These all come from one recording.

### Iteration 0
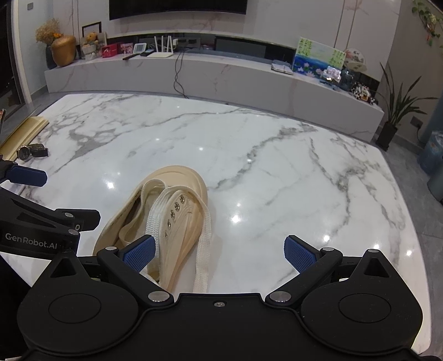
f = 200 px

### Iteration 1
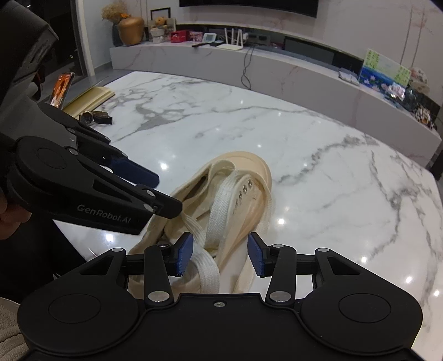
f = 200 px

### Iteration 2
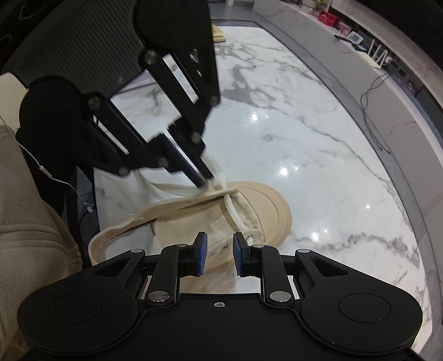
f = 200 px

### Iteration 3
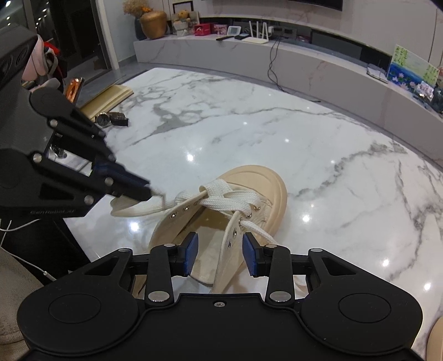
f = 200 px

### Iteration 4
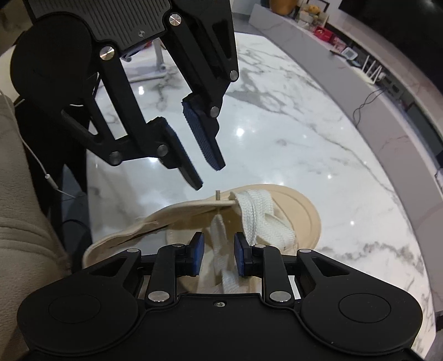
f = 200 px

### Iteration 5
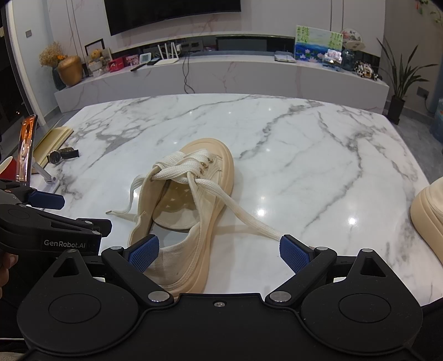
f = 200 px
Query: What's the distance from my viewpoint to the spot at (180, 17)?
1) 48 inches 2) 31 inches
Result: 1
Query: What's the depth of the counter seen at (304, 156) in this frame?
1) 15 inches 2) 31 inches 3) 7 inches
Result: 1
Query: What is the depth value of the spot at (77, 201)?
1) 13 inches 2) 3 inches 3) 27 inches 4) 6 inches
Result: 1
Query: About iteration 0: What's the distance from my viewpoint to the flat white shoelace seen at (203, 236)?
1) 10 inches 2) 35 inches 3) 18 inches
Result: 1
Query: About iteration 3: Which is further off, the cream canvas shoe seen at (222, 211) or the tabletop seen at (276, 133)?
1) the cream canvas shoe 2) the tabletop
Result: 2
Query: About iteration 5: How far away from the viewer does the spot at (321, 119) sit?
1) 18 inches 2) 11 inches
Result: 1
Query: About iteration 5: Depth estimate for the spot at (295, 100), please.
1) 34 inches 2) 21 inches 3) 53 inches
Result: 2
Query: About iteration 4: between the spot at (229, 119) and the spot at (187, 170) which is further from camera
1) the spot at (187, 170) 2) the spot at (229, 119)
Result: 2
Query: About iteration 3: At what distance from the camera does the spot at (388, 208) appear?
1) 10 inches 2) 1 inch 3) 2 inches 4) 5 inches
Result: 1
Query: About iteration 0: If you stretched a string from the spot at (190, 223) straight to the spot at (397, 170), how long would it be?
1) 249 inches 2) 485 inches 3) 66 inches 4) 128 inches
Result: 3
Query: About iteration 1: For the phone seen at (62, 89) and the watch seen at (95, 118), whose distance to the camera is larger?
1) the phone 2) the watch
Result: 2
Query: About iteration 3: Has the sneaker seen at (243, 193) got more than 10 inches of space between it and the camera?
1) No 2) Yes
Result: 1
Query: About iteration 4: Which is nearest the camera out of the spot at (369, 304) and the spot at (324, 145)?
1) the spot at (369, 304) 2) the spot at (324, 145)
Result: 1
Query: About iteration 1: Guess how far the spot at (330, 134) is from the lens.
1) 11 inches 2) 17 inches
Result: 2
